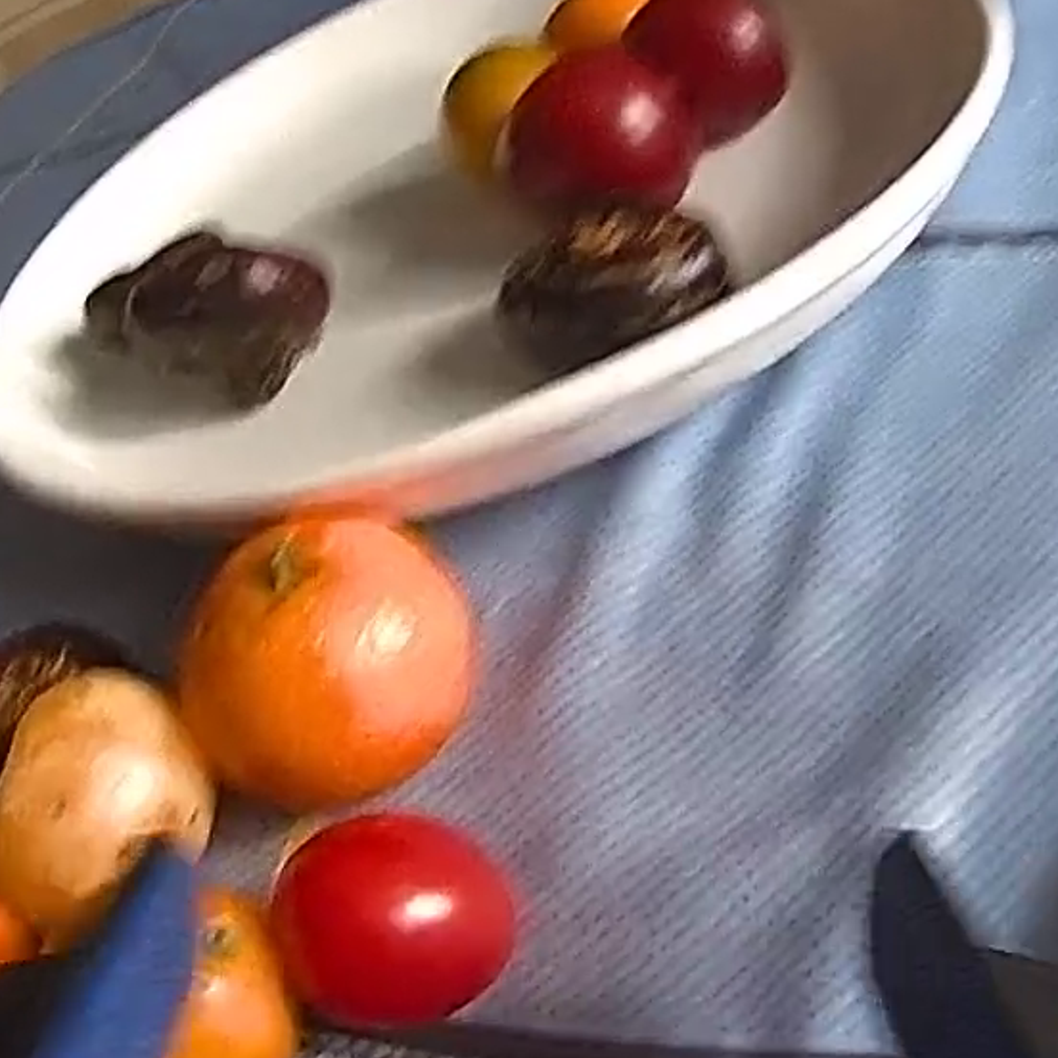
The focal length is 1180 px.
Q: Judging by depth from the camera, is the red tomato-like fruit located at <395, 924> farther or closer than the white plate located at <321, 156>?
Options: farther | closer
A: closer
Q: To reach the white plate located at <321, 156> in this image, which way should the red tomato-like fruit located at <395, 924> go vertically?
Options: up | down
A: up
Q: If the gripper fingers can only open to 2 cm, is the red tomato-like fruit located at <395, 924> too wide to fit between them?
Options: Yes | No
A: Yes
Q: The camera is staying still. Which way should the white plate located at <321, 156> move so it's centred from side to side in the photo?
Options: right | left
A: right
